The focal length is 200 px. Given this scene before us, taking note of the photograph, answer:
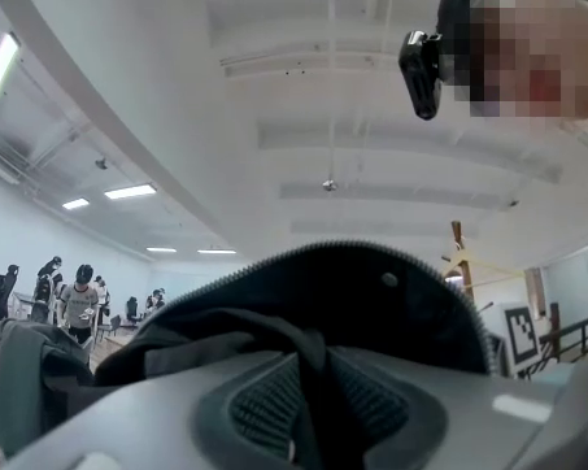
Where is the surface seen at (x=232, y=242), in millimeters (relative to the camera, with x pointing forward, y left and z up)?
(2529, 802, -89)

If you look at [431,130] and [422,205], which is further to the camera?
[422,205]

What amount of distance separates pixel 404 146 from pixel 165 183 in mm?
2854

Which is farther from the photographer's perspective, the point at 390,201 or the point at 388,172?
the point at 390,201

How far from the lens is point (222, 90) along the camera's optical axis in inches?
66.87

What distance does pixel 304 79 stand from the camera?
5.981ft

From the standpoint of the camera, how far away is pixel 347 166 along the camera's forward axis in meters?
3.146

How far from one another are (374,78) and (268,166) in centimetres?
210.5

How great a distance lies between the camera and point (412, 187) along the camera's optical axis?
3406 mm

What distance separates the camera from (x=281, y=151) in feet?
9.216

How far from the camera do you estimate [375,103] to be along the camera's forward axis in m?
1.978

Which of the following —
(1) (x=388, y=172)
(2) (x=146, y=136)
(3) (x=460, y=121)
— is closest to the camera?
(2) (x=146, y=136)

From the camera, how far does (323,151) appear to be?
2778 millimetres

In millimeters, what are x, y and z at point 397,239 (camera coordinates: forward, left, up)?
(4970, -2863, -100)

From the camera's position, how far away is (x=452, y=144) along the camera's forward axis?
2264 millimetres

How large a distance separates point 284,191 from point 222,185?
208.7 centimetres

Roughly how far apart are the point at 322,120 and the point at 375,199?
206.0cm

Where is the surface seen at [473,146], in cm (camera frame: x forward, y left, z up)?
(217.1, -268.1, 142.4)

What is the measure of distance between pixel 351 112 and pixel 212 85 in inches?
62.69

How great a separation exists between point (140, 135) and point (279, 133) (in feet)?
6.554

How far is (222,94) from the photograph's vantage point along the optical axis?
1720 millimetres

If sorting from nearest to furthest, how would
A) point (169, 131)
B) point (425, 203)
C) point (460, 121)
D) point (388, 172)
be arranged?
point (169, 131)
point (460, 121)
point (388, 172)
point (425, 203)

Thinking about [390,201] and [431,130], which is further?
[390,201]
